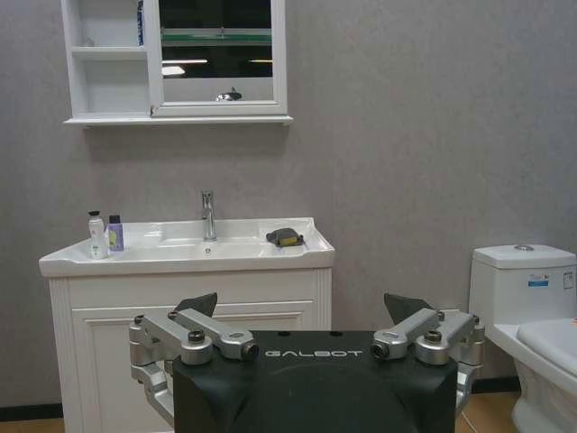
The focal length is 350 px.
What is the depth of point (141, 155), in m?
1.256
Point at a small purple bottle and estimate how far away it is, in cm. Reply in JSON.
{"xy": [114, 225], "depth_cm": 110.2}
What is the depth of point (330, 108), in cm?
126.7
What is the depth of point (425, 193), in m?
1.325
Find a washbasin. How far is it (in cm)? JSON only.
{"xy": [159, 247], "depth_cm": 119.5}
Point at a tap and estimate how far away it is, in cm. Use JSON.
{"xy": [207, 194], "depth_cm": 121.0}
